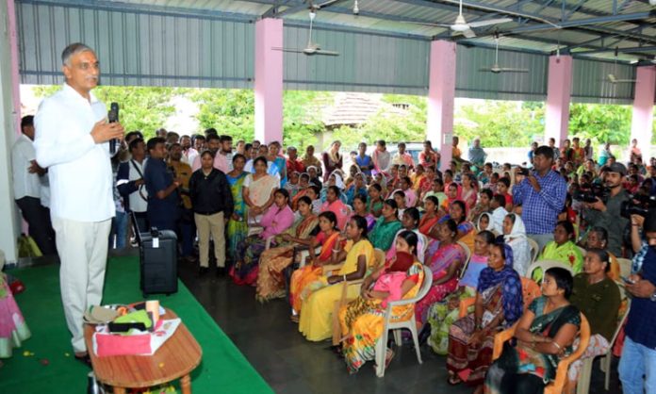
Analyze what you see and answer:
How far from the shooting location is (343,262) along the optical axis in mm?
4336

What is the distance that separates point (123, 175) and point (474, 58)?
9223 millimetres

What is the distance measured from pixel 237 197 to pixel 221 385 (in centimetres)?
314

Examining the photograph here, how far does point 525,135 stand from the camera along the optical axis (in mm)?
21141

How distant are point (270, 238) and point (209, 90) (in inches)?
484

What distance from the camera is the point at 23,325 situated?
10.5ft

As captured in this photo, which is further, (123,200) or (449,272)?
(123,200)

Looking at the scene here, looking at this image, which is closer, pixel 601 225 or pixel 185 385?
pixel 185 385

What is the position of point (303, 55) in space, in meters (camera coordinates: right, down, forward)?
(-0.44, -2.59, 9.80)

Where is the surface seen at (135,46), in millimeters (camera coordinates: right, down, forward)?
(-2971, -2317, 8273)

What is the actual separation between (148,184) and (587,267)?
371 cm

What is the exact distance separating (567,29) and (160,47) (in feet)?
27.9

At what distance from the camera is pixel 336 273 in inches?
169

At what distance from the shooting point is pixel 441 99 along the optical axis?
1132cm

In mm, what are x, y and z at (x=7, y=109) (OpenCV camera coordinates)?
(-2784, -756, 4656)

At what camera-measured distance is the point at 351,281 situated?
13.0 ft

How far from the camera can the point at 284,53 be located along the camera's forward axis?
9.54m

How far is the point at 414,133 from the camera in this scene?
18.7 meters

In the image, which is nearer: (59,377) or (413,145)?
(59,377)

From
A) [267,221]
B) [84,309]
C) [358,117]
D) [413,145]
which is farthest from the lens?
[358,117]

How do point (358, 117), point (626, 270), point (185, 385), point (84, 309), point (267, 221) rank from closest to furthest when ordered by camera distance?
point (185, 385), point (84, 309), point (626, 270), point (267, 221), point (358, 117)

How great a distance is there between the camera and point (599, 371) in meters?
3.52

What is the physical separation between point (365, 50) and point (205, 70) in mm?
3332
